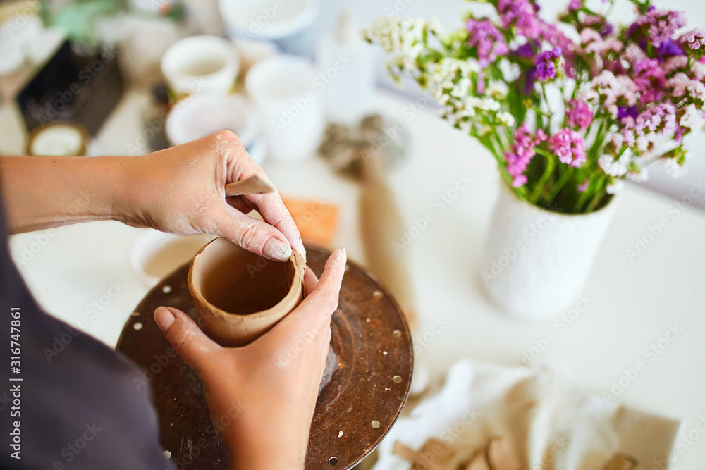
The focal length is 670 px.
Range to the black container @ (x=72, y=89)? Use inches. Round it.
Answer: 33 inches
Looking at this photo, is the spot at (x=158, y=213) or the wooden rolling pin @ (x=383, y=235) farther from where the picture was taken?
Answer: The wooden rolling pin @ (x=383, y=235)
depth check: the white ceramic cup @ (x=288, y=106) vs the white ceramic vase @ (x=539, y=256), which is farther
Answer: The white ceramic cup
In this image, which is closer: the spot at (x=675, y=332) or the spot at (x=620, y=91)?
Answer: The spot at (x=620, y=91)
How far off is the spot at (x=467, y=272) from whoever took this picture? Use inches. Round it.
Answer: 29 inches
